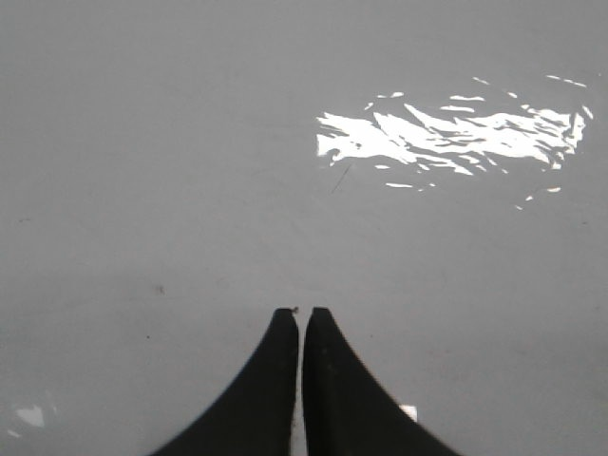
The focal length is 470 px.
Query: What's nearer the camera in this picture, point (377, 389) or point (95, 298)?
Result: point (377, 389)
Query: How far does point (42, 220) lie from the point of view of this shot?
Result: 20.4 cm
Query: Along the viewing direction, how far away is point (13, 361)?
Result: 18.8 cm
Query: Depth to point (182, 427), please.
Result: 18.1 cm
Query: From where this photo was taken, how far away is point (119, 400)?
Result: 18.4 cm
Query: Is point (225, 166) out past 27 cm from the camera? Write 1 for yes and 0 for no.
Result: 0
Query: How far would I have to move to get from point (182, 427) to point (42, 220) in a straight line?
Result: 10.5 cm
